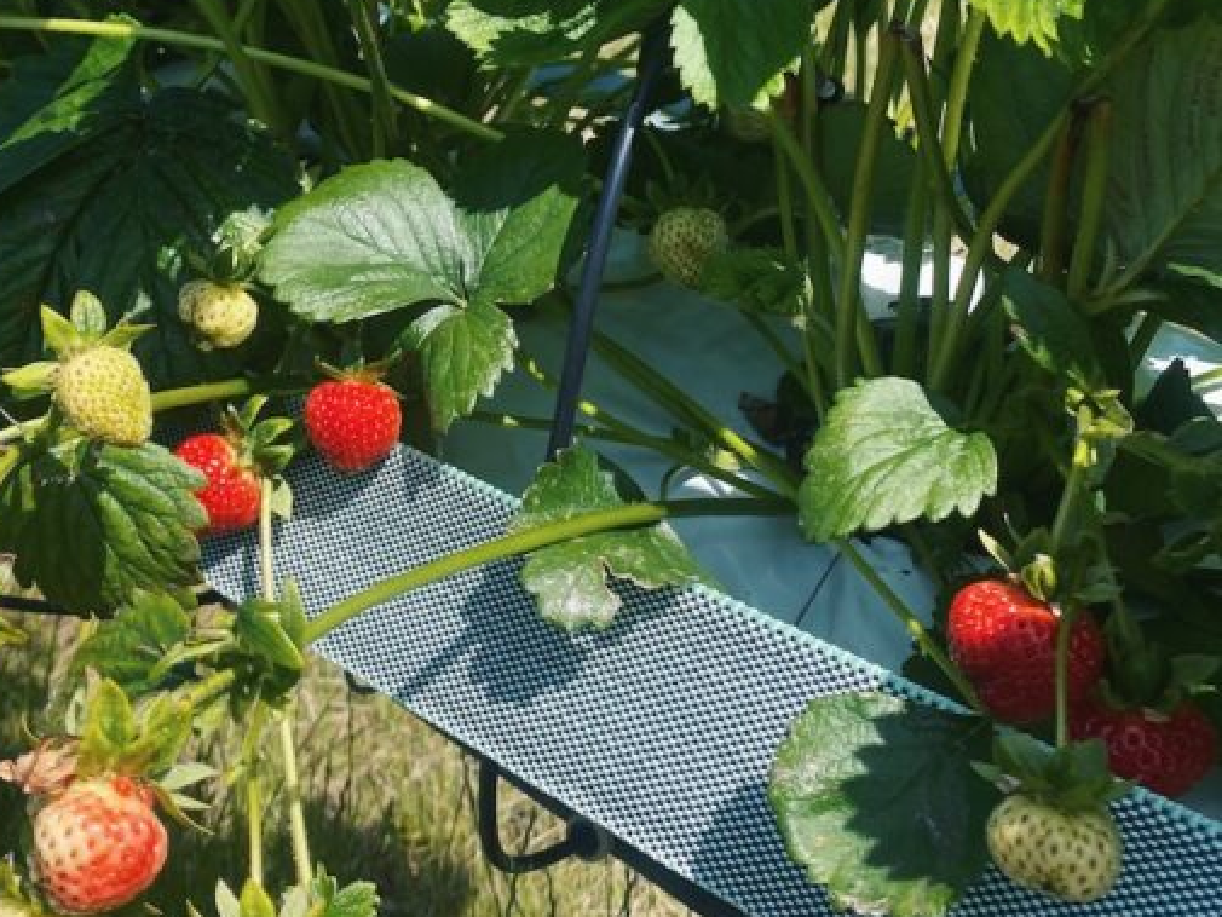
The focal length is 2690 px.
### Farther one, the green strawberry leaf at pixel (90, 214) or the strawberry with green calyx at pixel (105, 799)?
the green strawberry leaf

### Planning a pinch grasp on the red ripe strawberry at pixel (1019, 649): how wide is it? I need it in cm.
about 3.8 cm

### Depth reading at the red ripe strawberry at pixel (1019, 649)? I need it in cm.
about 63.0 cm

